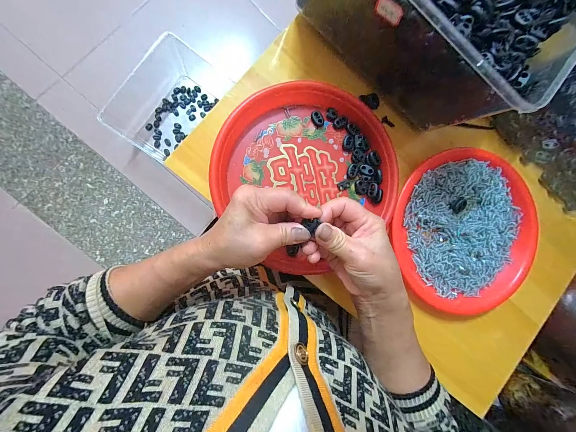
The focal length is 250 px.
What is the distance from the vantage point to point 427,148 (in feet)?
1.19

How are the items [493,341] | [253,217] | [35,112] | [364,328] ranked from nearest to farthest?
[253,217]
[364,328]
[493,341]
[35,112]

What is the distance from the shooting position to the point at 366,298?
0.839 ft

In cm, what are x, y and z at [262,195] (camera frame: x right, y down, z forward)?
(-2.3, -1.8, 21.9)

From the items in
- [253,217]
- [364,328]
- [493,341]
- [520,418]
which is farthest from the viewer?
[520,418]

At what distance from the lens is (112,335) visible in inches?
9.23

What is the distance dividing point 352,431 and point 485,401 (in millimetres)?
357

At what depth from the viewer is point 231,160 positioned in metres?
0.32

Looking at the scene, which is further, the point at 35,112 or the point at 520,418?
the point at 520,418

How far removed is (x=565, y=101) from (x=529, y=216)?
0.18 m

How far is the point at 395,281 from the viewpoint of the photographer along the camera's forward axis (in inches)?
9.25

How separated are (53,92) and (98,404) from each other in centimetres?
98.5

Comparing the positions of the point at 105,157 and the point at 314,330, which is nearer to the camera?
the point at 314,330

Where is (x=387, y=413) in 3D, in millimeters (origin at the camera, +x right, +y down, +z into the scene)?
(81, 161, 200)

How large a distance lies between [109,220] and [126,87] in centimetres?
39.1

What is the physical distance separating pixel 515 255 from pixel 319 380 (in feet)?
1.23

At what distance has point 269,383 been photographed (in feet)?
0.58

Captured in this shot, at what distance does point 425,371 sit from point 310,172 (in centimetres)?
27.0

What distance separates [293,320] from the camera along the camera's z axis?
231mm

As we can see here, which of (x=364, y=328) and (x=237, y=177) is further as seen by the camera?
(x=237, y=177)

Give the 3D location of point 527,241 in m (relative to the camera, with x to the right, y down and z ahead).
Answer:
(0.359, 0.038, 0.369)

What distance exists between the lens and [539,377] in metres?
0.93

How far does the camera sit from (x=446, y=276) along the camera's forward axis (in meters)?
0.36
